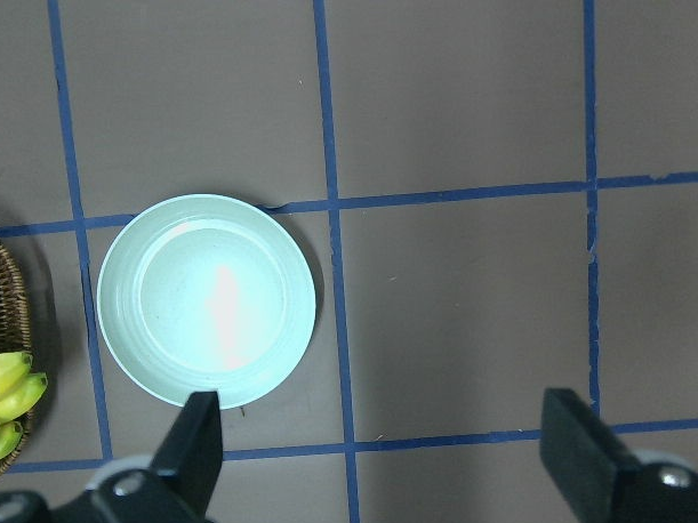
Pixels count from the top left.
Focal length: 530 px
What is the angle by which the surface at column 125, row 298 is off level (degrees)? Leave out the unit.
23
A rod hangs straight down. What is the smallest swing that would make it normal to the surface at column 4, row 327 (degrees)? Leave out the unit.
19
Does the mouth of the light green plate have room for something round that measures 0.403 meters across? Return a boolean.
False
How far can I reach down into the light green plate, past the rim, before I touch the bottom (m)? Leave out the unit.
0.018
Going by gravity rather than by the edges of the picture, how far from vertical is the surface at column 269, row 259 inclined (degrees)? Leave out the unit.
73
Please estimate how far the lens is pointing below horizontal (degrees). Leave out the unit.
85
